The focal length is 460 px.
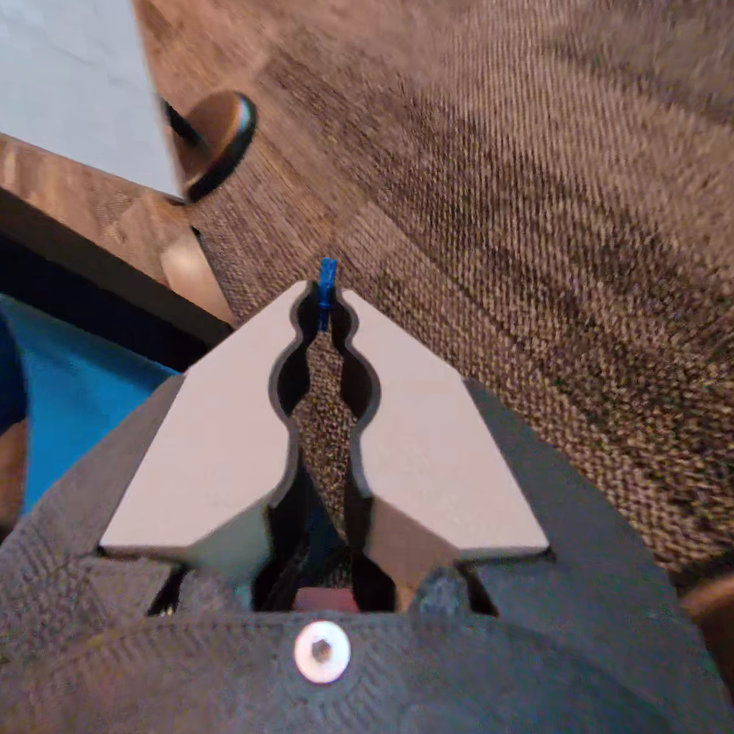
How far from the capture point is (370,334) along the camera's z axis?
0.11m

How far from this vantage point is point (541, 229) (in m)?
0.46

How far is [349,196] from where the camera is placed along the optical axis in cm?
59.8

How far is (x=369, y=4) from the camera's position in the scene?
2.390 ft

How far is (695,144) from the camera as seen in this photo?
16.28 inches

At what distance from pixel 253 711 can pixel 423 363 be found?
0.222 feet

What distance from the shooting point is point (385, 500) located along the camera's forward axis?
0.07 m

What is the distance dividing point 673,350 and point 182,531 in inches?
15.84

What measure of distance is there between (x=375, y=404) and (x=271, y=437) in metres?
0.02

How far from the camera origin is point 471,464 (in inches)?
3.13

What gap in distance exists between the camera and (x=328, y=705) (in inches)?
1.89

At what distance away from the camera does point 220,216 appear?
0.72 metres

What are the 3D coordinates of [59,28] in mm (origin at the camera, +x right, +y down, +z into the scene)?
(-193, -213, 259)

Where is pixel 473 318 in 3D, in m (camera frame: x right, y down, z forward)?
(0.102, -0.049, 0.457)

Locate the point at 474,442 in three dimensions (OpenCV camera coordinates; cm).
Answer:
(1.8, 1.3, 8.3)

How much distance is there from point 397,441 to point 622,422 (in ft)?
1.14

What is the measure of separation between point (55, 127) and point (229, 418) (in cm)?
25.1
